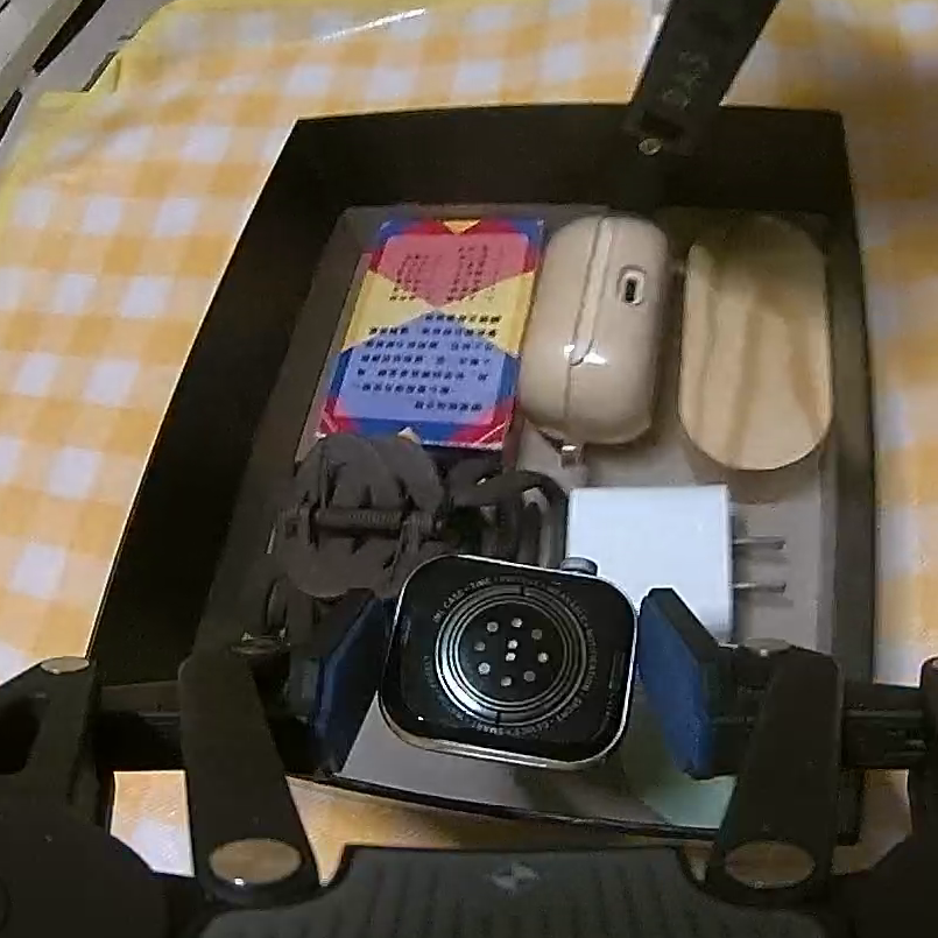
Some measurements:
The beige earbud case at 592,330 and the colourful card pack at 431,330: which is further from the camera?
The colourful card pack
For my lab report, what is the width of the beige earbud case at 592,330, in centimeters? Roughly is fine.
~4 cm
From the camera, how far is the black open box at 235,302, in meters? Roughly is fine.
~0.24 m
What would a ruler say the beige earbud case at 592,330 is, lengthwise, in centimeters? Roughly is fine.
~7 cm
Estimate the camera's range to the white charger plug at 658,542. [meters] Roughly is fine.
~0.22 m
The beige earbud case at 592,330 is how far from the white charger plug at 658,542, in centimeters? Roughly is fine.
~6 cm
